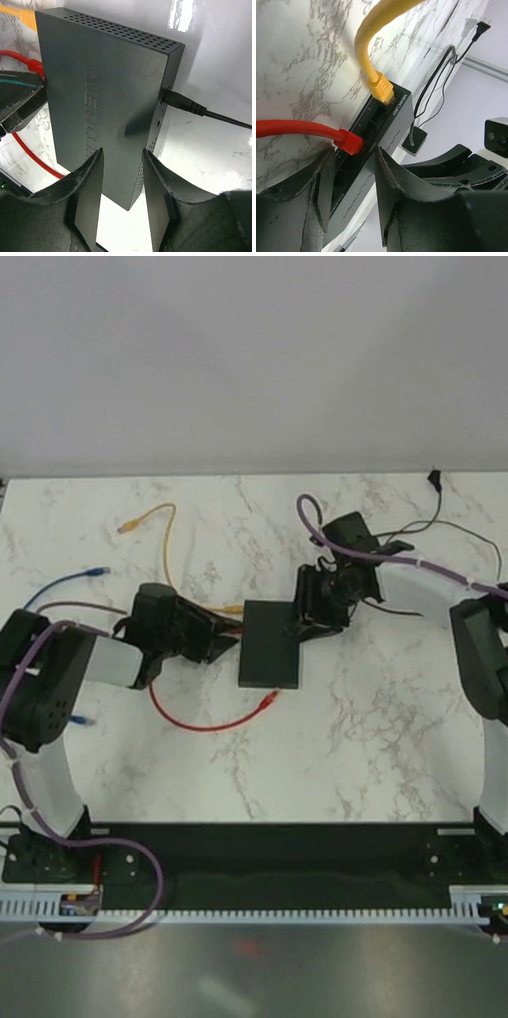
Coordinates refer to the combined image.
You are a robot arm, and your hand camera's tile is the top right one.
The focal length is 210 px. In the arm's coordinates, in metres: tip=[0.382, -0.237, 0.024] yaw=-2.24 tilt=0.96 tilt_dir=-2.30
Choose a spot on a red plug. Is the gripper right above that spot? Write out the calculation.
Red plug: at (352, 142)
Spot straight below the gripper: (353, 152)
Offset right in the image ≈ -0.002 m
Offset up in the image ≈ 0.015 m
Image right, in the arm's axes = (cos(yaw), sin(yaw)) = (cos(-2.24), sin(-2.24)) = (-0.620, -0.784)
Image up, in the arm's axes = (-sin(yaw), cos(yaw)) = (0.784, -0.620)
Move = offset right · image right + offset up · image up = -0.002 · (-0.620, -0.784) + 0.015 · (0.784, -0.620) = (0.013, -0.008) m
New position = tip + move = (0.382, -0.237) + (0.013, -0.008) = (0.395, -0.245) m
Distance to move = √(0.013² + (-0.008)²) = 0.015 m
Lined up (within 0.02 m)? 0.015 < 0.02, so yes
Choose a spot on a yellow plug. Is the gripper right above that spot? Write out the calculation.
Yellow plug: at (381, 88)
Spot straight below the gripper: (353, 152)
Offset right in the image ≈ 0.033 m
Offset up in the image ≈ 0.036 m
Image right, in the arm's axes = (cos(yaw), sin(yaw)) = (cos(-2.24), sin(-2.24)) = (-0.620, -0.784)
Image up, in the arm's axes = (-sin(yaw), cos(yaw)) = (0.784, -0.620)
Move = offset right · image right + offset up · image up = 0.033 · (-0.620, -0.784) + 0.036 · (0.784, -0.620) = (0.008, -0.048) m
New position = tip + move = (0.382, -0.237) + (0.008, -0.048) = (0.390, -0.285) m
Distance to move = √(0.008² + (-0.048)²) = 0.049 m
Lined up (within 0.02 m)? 0.049 ≥ 0.02, so no
